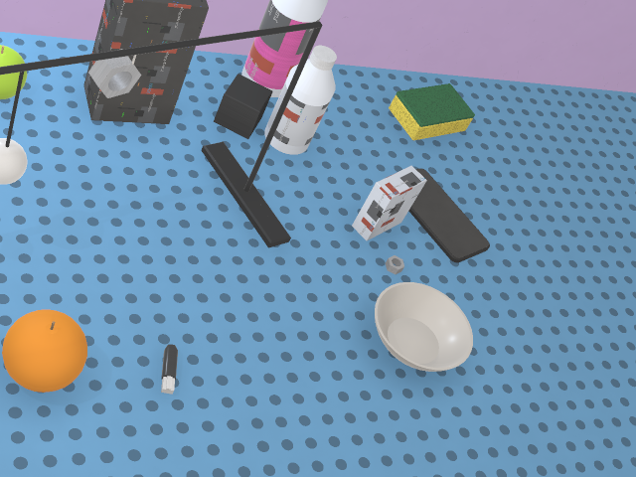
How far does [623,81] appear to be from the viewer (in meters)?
2.247

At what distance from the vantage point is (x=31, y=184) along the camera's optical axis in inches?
46.75

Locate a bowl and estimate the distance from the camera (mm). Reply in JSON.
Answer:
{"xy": [422, 327], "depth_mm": 1246}

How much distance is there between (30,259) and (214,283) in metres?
0.198

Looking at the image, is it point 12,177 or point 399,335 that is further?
point 399,335

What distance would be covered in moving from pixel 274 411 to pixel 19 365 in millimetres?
266

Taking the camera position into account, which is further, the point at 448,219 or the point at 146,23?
the point at 448,219

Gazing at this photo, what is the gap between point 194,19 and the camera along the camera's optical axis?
1.204 meters

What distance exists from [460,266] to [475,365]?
0.487ft

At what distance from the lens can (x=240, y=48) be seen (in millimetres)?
1895

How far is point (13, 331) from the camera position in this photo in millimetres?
991

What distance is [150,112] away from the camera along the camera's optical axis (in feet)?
4.265

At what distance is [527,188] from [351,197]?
28.3cm

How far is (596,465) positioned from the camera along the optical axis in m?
1.207

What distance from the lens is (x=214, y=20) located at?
182.9 cm

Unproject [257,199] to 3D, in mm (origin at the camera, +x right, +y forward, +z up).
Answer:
(-71, 1277, 46)

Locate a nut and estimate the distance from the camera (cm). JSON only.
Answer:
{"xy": [114, 76], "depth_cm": 101.6}

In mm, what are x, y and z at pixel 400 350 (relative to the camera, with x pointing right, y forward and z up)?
(93, 1212, -126)

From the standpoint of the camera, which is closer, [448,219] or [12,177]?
[12,177]
